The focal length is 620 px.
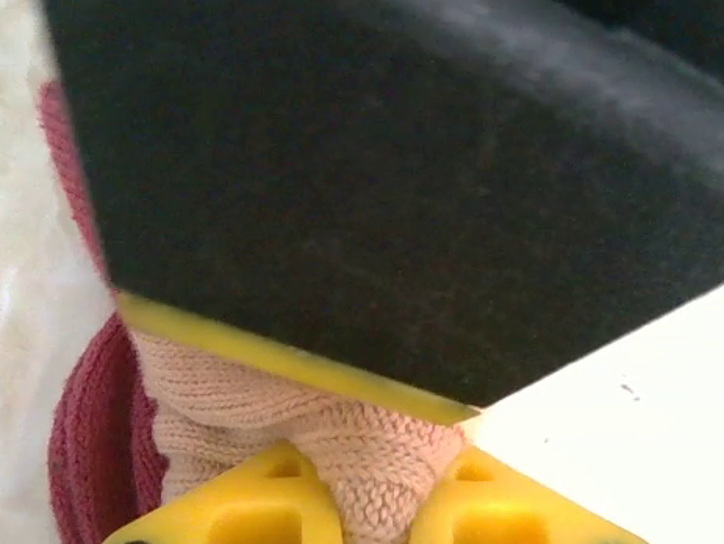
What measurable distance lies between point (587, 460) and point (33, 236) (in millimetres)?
131

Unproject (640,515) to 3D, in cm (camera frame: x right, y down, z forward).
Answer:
(6.4, 5.6, 14.0)

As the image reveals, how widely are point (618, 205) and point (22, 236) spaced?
122 millimetres

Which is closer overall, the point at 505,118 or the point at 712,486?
the point at 505,118

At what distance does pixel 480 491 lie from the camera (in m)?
0.077

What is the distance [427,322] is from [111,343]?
83 mm

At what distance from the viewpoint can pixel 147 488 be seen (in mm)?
108

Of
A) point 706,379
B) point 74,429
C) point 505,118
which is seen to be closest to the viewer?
point 505,118

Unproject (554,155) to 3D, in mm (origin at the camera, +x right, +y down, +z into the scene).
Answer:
(13, -8, 42)

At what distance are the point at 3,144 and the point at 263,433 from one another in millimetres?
95

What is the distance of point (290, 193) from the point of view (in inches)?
1.77

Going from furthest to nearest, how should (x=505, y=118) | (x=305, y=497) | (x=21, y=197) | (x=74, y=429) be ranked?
(x=21, y=197) → (x=74, y=429) → (x=305, y=497) → (x=505, y=118)

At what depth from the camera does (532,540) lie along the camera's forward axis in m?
0.067

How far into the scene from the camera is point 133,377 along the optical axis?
117 mm

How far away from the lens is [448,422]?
0.064 meters

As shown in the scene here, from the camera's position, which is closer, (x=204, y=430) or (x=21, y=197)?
(x=204, y=430)

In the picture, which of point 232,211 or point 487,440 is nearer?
point 232,211

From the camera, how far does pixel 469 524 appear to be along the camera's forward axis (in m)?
0.072

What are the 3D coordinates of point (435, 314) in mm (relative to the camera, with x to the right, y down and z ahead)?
(6, 4, 53)

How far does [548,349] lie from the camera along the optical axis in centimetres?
5.6

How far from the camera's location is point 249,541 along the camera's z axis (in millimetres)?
72

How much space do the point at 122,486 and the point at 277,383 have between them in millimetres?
49

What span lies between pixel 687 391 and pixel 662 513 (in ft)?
0.102
